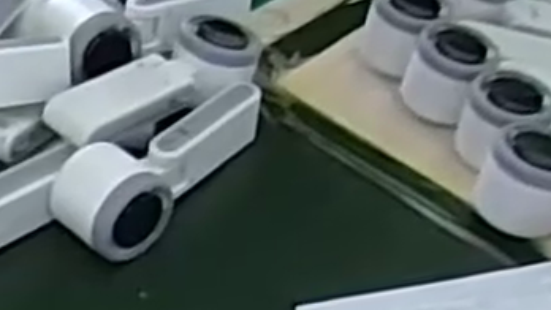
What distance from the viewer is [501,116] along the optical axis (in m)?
0.767

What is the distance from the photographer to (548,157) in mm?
729

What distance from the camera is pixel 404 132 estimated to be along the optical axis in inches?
32.12

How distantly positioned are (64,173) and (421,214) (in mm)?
242

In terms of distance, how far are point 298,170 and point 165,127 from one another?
3.94 inches

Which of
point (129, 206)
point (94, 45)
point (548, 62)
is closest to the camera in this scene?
point (129, 206)

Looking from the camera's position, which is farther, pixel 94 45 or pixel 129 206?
pixel 94 45

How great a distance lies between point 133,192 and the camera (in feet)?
2.221

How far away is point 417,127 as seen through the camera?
810 mm

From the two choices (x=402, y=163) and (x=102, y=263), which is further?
(x=402, y=163)

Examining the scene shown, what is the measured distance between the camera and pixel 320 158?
2.623 feet

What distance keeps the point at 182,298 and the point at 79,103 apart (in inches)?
5.52

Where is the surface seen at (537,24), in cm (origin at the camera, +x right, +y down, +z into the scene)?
(19.5, -9.8, 87.0)

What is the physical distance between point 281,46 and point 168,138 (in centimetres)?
17.7

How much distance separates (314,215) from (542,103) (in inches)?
6.63

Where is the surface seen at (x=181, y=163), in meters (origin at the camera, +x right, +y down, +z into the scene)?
(-0.059, 0.005, 0.722)

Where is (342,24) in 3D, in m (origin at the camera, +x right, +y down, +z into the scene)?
(0.051, -0.099, 0.874)

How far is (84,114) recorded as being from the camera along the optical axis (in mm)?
708

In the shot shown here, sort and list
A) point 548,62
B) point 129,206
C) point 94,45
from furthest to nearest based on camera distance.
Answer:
1. point 548,62
2. point 94,45
3. point 129,206

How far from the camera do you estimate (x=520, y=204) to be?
2.392ft

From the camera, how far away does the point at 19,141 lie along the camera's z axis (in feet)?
2.388

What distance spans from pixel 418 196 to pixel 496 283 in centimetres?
9.6

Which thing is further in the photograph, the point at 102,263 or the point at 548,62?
the point at 548,62
